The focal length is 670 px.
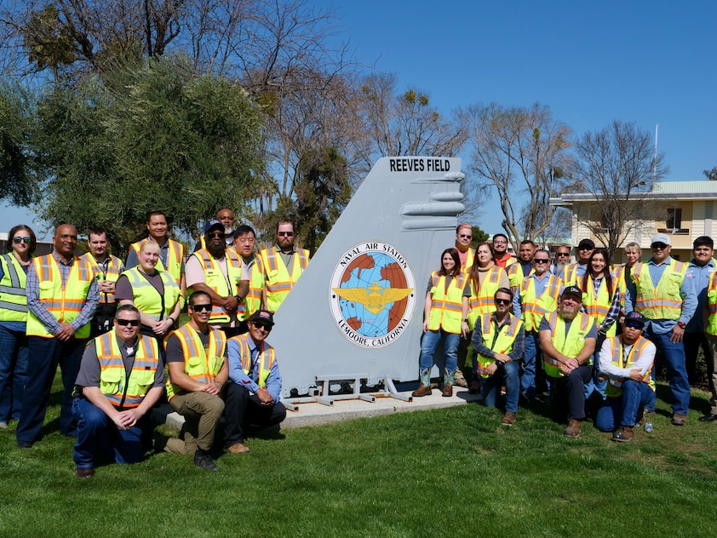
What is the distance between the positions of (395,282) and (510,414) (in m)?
1.94

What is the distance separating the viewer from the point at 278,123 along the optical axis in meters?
20.9

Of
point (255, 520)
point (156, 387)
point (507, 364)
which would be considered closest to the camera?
point (255, 520)

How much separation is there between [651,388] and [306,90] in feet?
47.8

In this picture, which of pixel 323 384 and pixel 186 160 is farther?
pixel 186 160

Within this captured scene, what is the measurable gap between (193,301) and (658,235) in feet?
17.8

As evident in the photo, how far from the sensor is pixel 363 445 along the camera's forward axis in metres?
6.08

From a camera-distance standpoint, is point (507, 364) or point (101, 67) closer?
point (507, 364)

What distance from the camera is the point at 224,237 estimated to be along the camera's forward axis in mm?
6922

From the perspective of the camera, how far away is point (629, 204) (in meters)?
36.1

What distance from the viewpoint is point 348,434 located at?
639cm

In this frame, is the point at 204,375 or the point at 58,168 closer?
the point at 204,375

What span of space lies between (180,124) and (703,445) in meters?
12.8

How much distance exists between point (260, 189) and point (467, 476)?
14737 millimetres

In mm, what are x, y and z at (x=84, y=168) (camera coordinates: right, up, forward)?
(-7114, 2618, 17501)

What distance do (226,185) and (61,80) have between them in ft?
20.6

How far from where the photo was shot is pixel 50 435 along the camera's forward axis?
6.35 meters

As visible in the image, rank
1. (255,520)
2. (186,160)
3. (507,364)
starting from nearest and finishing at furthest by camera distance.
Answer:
(255,520) → (507,364) → (186,160)

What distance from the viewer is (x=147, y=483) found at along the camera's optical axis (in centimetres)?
507

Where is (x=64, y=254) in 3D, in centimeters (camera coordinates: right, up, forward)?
(-270, 14, 616)

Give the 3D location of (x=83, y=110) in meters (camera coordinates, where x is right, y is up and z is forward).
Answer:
(-7.20, 4.16, 17.70)

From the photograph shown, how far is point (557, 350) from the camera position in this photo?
6894 mm

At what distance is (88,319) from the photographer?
6.28 metres
